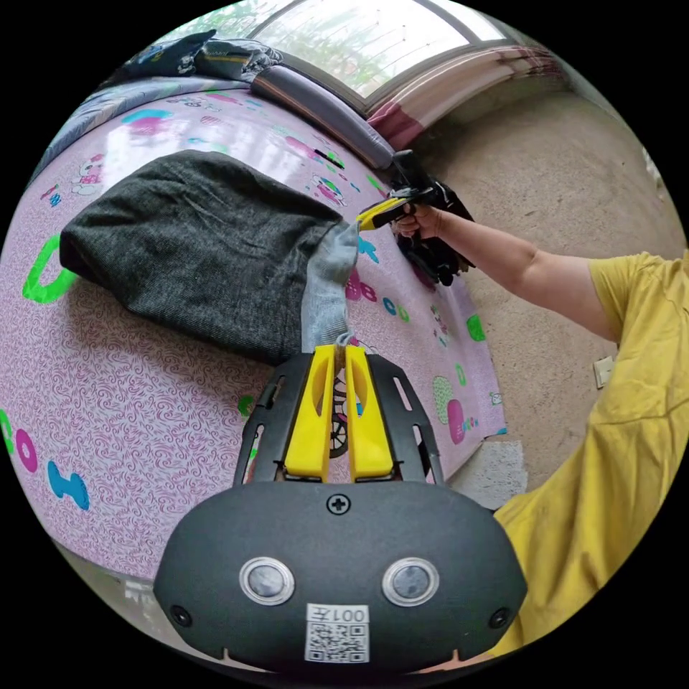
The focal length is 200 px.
Q: 3 cm — is pixel 312,466 closer than that to the camera?
A: No.
Q: By what amount is pixel 309,177 deeper than pixel 257,489? (in centimeters)
A: Approx. 30 cm.
Q: how much farther is pixel 428,258 compared to pixel 314,499
(in centimeters)
A: Approx. 49 cm.
